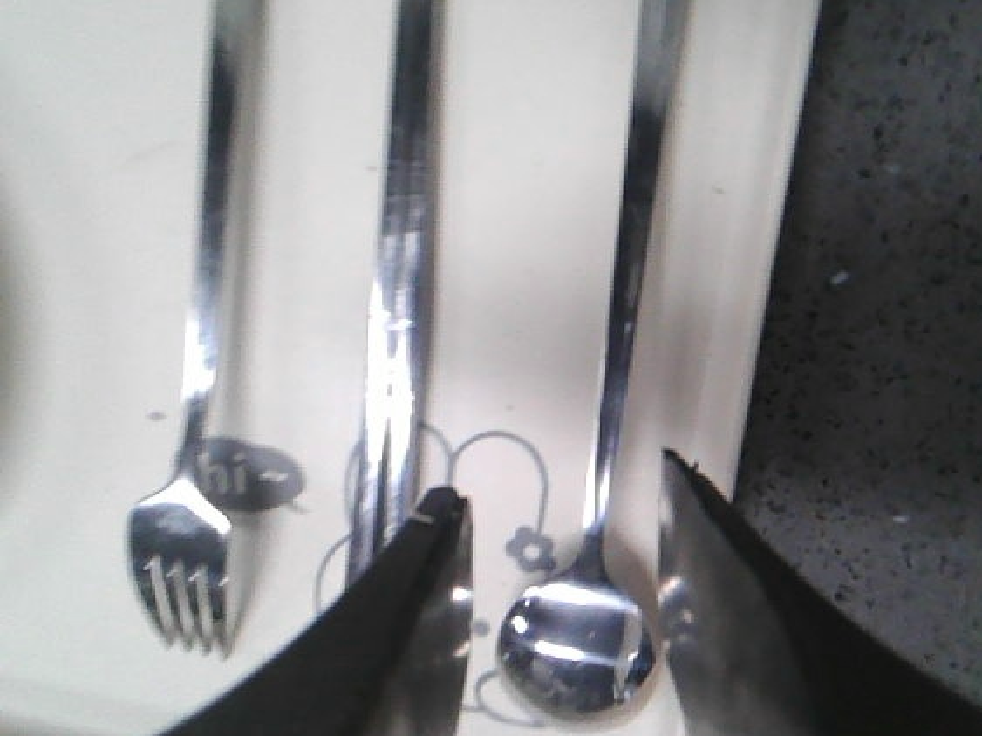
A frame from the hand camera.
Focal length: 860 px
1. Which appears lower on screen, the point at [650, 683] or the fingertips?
The point at [650, 683] is lower in the picture.
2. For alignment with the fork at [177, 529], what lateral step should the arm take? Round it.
Roughly 9 centimetres to the left.
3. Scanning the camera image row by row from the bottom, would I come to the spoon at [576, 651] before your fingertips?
Yes.
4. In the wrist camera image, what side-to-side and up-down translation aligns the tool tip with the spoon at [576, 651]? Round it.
Shift it 0 centimetres to the right and 7 centimetres down.
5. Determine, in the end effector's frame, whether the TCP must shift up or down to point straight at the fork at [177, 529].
For pointing at the fork at [177, 529], the required vertical shift in the gripper's frame is down.
